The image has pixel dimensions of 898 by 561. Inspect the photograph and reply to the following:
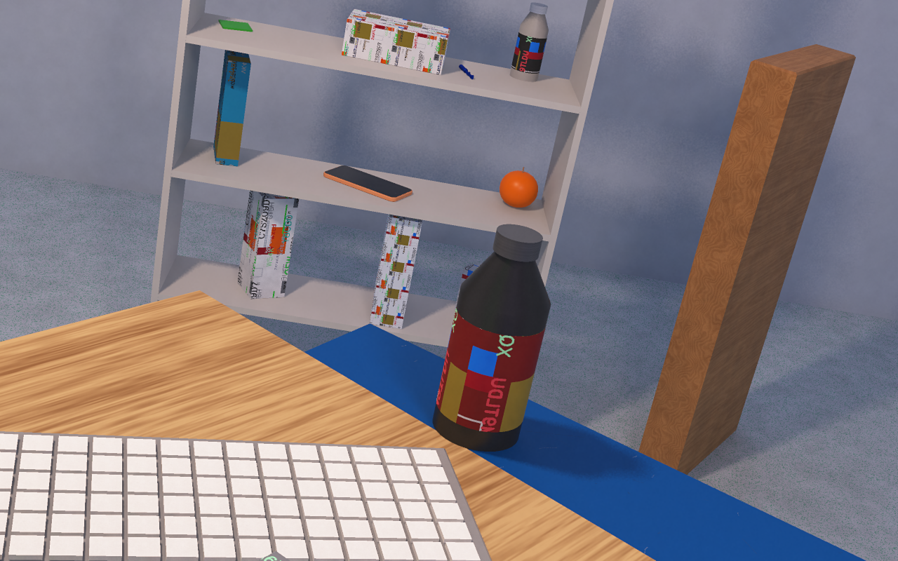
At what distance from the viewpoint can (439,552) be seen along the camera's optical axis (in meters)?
0.68

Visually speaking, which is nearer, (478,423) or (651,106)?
(478,423)

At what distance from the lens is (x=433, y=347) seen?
280.5 cm

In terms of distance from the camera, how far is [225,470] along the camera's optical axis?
722mm

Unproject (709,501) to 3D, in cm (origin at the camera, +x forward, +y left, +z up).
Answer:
(82.1, -17.1, -14.5)

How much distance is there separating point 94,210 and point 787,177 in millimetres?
1737

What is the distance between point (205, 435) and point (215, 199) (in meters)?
2.62

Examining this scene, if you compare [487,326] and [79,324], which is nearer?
[487,326]

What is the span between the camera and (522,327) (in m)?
0.79

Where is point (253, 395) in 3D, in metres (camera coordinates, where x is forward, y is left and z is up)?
(0.835, 0.130, -0.077)

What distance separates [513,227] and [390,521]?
0.21 m

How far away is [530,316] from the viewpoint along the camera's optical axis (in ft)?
2.59

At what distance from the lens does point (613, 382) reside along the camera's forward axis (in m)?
2.81

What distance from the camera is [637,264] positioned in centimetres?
343.4

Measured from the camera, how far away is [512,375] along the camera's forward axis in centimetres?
80.5

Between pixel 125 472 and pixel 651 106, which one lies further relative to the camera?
pixel 651 106

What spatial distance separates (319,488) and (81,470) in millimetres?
132
